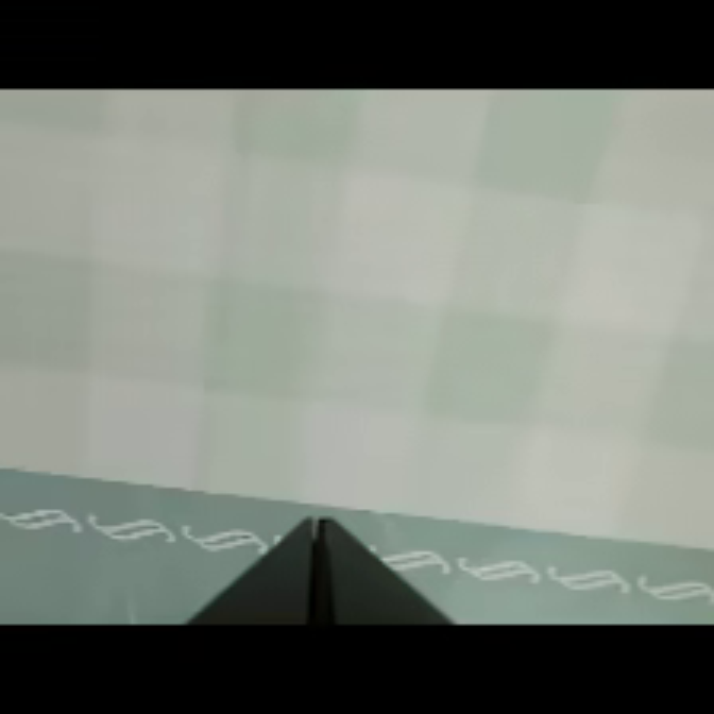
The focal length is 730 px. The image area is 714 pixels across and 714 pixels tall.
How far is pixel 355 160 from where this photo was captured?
0.241 meters

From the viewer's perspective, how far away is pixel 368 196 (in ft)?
0.804

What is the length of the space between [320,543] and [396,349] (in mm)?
106

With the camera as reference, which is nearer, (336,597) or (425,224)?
(336,597)

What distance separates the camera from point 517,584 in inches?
11.72

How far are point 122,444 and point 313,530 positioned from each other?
0.373ft

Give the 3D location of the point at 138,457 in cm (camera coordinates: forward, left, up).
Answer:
(27.5, 6.4, -2.3)

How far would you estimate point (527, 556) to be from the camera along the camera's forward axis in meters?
0.293

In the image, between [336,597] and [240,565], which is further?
[240,565]

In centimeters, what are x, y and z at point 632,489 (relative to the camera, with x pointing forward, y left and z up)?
(28.3, -12.5, -3.6)

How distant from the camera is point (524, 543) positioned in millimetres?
291

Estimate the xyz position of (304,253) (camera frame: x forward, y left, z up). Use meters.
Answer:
(0.251, 0.002, 0.049)

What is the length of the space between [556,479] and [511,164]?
0.119m

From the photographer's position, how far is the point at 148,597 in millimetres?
296

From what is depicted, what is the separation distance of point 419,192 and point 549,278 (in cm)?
5.5

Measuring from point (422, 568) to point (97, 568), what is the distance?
5.12 inches

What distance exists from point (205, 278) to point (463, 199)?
0.092 m

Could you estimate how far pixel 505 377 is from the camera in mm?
267

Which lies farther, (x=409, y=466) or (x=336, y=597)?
(x=409, y=466)

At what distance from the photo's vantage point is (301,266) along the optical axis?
0.252 meters

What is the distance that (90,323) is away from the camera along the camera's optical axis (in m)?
0.257
